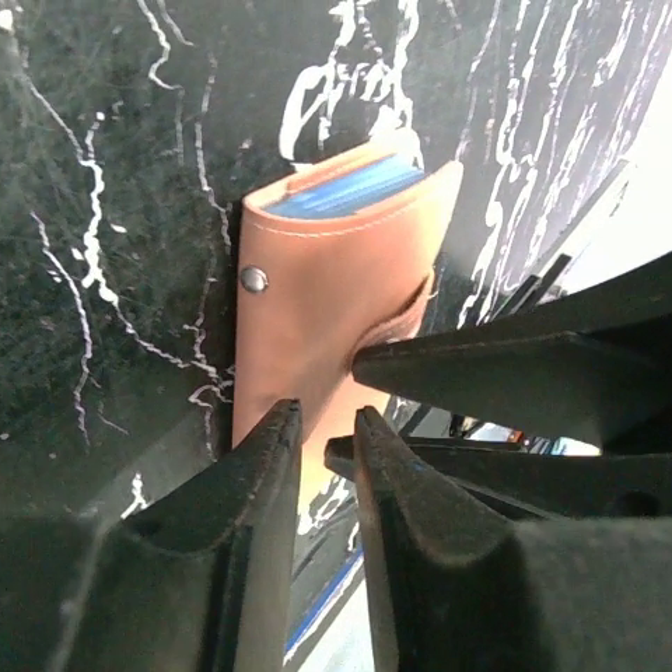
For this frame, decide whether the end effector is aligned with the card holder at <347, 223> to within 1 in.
No
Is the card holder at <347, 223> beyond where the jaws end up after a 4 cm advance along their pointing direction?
No
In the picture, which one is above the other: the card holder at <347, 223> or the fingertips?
The card holder at <347, 223>
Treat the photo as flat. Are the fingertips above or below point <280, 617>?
Above
